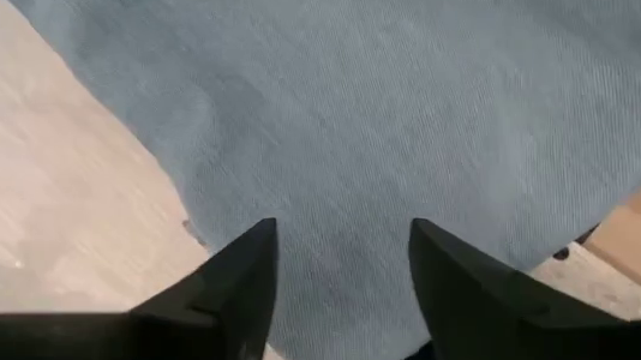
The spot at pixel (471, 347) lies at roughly 0.085m from the camera.
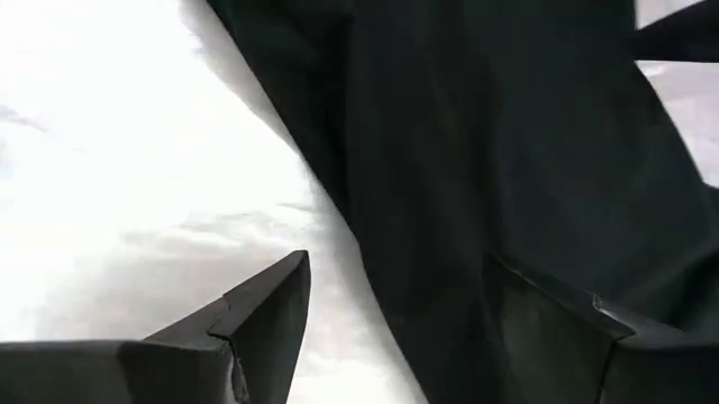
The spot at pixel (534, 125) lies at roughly 0.160m from the camera.
